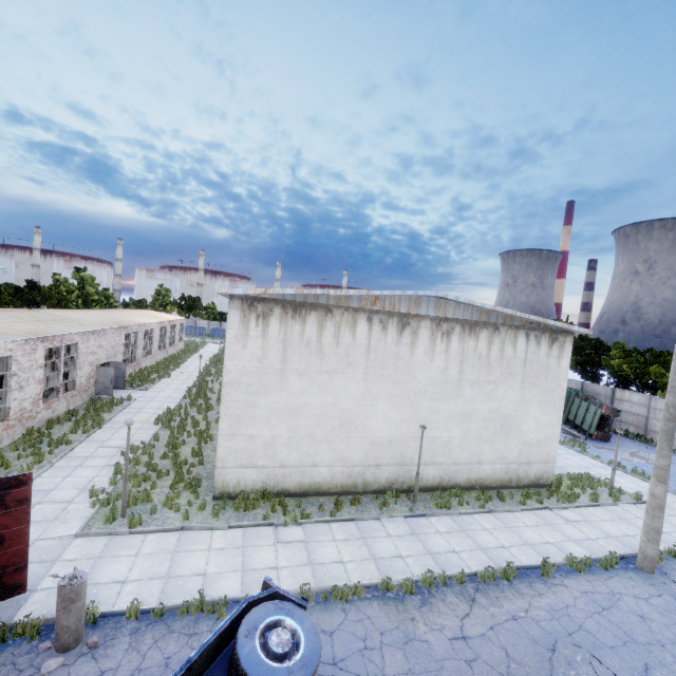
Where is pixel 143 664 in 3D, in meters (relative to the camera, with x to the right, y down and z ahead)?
(-4.01, 6.72, 6.95)

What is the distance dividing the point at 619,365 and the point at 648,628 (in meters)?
29.2

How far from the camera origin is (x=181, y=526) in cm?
1116

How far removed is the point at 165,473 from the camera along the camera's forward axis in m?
14.5

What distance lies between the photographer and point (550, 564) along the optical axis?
11.0 meters

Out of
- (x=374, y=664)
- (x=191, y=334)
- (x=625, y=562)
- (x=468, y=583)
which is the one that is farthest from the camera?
(x=191, y=334)

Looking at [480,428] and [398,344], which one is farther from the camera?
[480,428]

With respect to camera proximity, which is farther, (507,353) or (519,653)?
(507,353)

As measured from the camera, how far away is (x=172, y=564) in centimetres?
969

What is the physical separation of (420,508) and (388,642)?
6435 millimetres

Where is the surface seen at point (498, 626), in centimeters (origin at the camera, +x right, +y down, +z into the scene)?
(412, 744, 870)

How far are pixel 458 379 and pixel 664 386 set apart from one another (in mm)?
24031

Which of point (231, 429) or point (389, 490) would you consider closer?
point (231, 429)

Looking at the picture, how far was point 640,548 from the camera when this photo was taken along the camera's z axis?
1158 cm

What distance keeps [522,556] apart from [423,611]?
16.0ft

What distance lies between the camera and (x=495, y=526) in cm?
1324

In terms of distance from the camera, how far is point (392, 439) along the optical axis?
14.8 meters

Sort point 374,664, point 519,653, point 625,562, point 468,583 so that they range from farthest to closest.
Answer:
1. point 625,562
2. point 468,583
3. point 519,653
4. point 374,664

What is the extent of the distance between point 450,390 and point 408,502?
5.17m

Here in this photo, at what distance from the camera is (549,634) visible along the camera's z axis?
8641 mm

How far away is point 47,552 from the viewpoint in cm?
966

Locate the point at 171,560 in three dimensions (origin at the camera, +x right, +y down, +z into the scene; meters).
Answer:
(-4.84, 6.48, 9.84)

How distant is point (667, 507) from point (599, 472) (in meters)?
3.62
